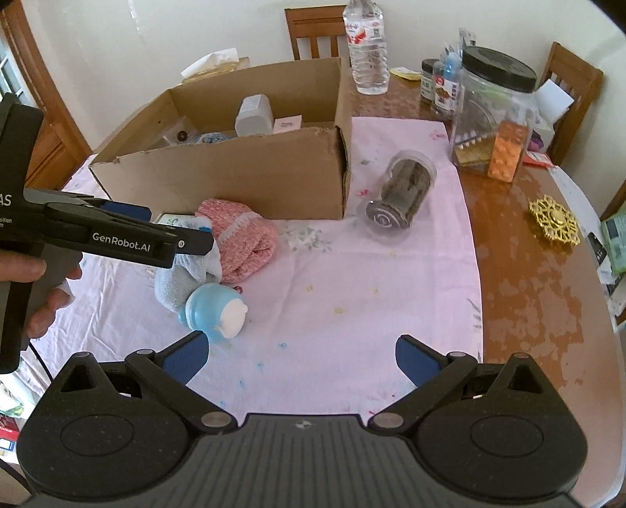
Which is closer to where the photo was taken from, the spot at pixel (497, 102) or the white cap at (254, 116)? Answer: The spot at pixel (497, 102).
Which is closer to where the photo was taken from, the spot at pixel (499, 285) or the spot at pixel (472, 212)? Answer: The spot at pixel (499, 285).
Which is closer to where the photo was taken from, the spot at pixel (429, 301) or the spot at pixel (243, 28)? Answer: The spot at pixel (429, 301).
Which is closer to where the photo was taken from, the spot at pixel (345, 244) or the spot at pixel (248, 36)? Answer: The spot at pixel (345, 244).
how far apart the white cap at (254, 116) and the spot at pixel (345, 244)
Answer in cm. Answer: 20.5 centimeters.
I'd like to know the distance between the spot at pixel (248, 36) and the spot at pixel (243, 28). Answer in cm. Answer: 5.3 centimeters.
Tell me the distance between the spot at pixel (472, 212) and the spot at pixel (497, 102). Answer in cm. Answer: 12.9 centimeters.
